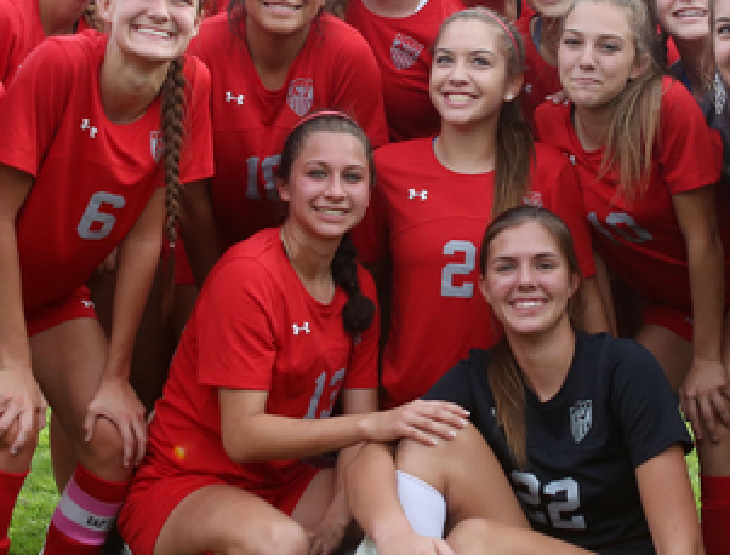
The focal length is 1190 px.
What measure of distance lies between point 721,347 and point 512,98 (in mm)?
1092

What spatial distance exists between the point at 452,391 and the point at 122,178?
126 centimetres

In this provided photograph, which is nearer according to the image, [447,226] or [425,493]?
[425,493]

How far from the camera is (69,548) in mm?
3832

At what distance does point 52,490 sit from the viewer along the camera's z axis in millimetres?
6536

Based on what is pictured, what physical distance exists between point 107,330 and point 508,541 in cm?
213

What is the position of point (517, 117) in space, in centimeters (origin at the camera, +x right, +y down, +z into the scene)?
(53, -55, 404)

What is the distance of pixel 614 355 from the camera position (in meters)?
3.33

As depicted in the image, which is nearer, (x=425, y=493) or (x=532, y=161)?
(x=425, y=493)

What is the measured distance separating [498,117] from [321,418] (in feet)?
3.92

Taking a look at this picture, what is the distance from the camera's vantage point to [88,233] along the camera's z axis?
3.86 metres

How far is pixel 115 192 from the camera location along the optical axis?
381cm

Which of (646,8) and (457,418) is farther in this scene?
(646,8)

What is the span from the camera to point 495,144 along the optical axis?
4011 millimetres

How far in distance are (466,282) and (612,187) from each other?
573mm

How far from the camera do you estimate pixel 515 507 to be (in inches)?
129

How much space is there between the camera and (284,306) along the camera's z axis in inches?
145

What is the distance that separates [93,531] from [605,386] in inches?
67.3

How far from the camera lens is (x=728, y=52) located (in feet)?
11.1

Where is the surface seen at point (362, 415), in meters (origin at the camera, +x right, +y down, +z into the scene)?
(-0.01, 0.40, 3.45)

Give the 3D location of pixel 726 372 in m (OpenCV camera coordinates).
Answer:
(1.17, 0.31, 3.78)
